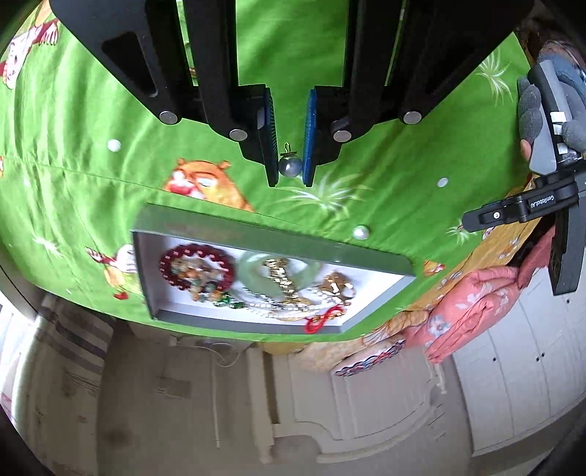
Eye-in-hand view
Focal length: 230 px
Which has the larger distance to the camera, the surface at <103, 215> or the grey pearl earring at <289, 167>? The surface at <103, 215>
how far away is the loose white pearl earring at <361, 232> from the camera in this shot Around 0.199 metres
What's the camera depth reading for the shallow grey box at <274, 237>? Around 0.182 metres
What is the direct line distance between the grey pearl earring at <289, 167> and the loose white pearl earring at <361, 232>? Around 0.114 metres
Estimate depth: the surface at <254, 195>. Around 0.166 metres
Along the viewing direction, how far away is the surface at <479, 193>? Around 0.195 metres
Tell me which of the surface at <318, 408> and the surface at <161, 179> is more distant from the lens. The surface at <318, 408>
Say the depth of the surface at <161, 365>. Around 0.730 metres
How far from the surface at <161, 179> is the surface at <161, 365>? Around 0.962 metres
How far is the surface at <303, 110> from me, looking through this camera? Around 0.125 metres
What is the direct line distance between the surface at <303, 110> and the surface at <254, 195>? Around 0.072 metres
